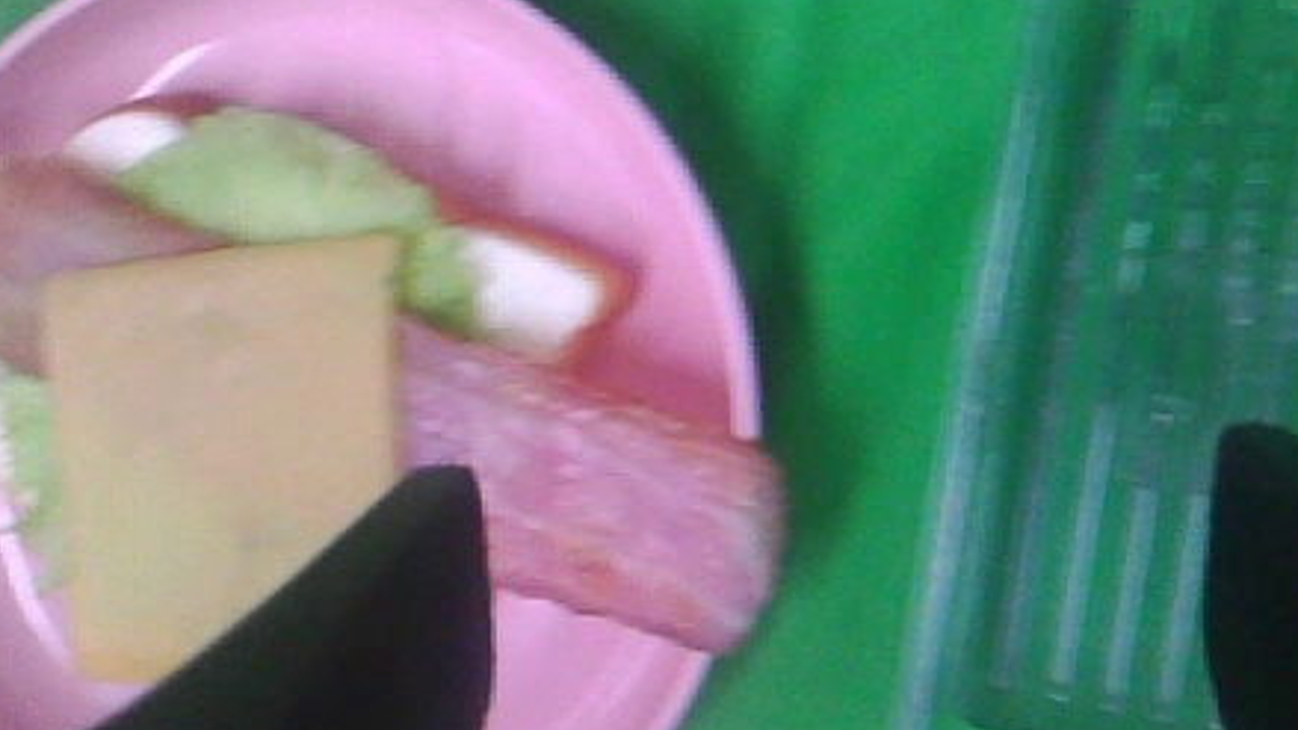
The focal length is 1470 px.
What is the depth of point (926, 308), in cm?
32.6
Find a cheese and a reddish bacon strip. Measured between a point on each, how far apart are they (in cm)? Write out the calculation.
Cheese: at (223, 385), depth ≈ 31.1 cm
Reddish bacon strip: at (631, 515), depth ≈ 29.9 cm
Offset across the image ≈ 9.0 cm
Depth offset = 31.1 - 29.9 = 1.2 cm
Total distance = √(offset across the image² + depth offset²) = √(9.0² + 1.2²) = 9.1 cm
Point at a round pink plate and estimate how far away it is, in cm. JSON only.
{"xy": [376, 42], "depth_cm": 33.1}
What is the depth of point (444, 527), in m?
0.108
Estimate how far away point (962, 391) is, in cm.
32.4
